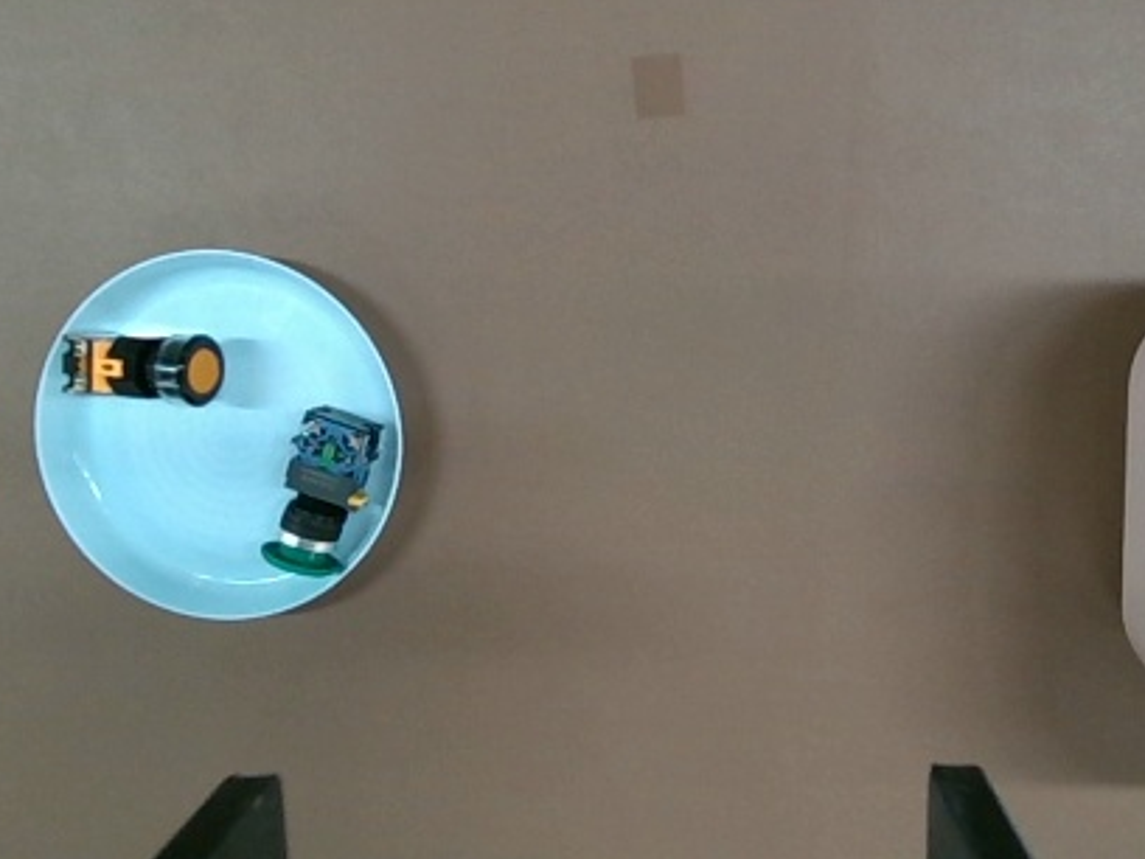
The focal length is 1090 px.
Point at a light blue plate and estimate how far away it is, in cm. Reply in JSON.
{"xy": [172, 495], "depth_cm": 56.0}
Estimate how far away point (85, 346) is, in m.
0.518
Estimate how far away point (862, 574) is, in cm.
54.8
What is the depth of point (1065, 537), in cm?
54.2
